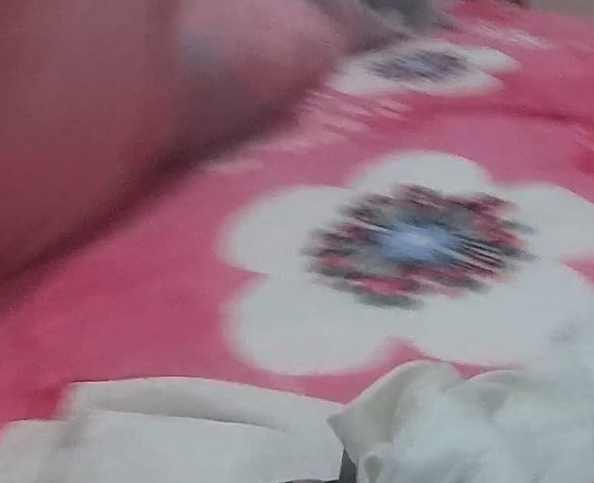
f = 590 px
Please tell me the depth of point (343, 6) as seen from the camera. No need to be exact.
The range from the camera to point (343, 6) is 27in.

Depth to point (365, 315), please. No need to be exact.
The estimated depth of point (365, 315) from the camera is 12in.

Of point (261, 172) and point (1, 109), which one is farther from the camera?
Between point (261, 172) and point (1, 109), the one that lies farther from the camera is point (261, 172).

